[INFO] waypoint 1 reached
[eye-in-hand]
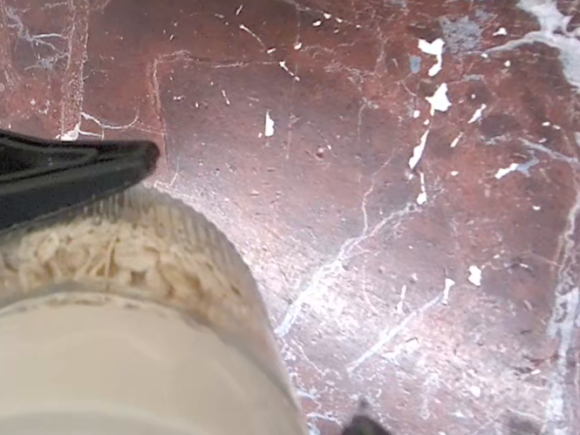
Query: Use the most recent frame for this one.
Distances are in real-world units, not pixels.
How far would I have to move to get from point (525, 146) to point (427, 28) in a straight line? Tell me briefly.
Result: Point (525, 146) and point (427, 28) are 6.6 cm apart.
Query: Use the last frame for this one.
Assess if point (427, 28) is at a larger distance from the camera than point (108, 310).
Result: yep
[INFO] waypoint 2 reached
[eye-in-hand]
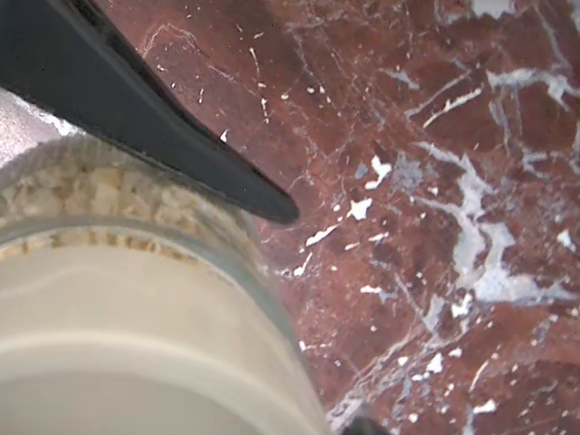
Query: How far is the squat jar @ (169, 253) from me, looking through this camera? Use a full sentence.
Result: Seen from the camera, the squat jar @ (169, 253) lies at a depth of 9.5 cm.
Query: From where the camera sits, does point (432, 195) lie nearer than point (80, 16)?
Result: nope
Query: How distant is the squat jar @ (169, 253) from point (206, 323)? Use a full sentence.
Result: The squat jar @ (169, 253) lies at a distance from point (206, 323) of about 1.5 cm.
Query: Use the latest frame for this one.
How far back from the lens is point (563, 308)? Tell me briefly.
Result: Point (563, 308) has a depth from the camera of 37.3 cm.
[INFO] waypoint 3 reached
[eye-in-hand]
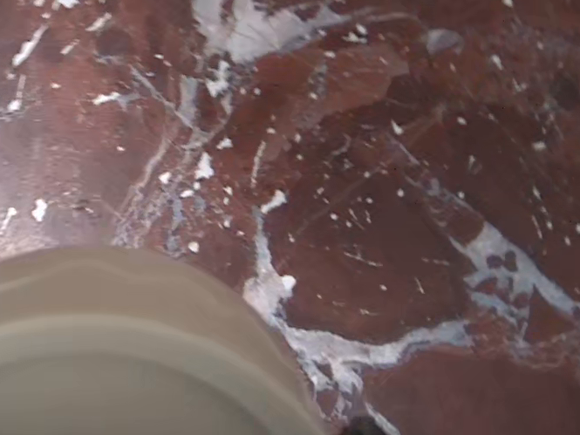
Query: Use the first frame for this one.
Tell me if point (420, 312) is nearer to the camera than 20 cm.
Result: nope
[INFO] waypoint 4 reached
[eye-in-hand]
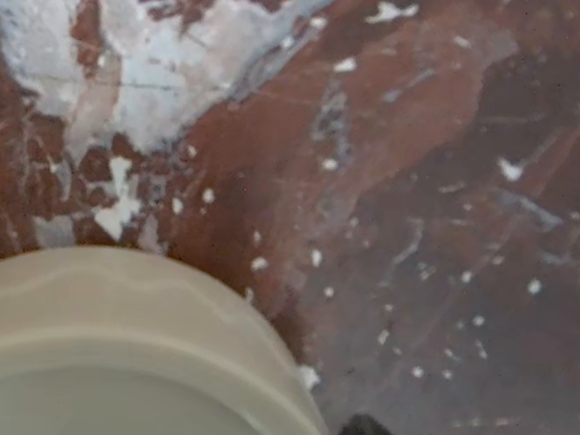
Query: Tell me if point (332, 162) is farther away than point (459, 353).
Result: nope
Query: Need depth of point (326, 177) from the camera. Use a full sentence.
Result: The distance from the camera to point (326, 177) comes out to 10.3 cm.
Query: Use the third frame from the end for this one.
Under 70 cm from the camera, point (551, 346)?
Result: yep
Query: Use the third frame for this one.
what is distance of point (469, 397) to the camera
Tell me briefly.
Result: In camera coordinates, point (469, 397) has a depth of 26.5 cm.
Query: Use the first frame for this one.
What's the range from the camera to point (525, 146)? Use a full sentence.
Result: The estimated depth of point (525, 146) from the camera is 32.4 cm.
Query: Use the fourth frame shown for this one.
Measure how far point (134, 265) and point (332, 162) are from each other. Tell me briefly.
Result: From point (134, 265) to point (332, 162) it is 3.6 cm.
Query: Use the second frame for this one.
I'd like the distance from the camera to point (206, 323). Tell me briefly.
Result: The depth of point (206, 323) is 8.5 cm.
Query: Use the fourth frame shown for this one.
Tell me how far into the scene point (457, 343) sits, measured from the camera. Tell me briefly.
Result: Measured from the camera, point (457, 343) is 12.6 cm away.
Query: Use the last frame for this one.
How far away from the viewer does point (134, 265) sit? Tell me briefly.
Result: The camera is separated from point (134, 265) by 9.0 cm.
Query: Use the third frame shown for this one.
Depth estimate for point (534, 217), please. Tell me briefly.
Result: Judging by eye, point (534, 217) is 25.1 cm from the camera.
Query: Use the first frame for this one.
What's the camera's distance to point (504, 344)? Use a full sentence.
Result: Seen from the camera, point (504, 344) lies at a depth of 35.1 cm.
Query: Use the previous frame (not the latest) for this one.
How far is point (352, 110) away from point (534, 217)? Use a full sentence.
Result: The real-world distance between point (352, 110) and point (534, 217) is approximately 7.0 cm.
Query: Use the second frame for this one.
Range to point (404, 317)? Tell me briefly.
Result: The distance from the camera to point (404, 317) is 37.3 cm.
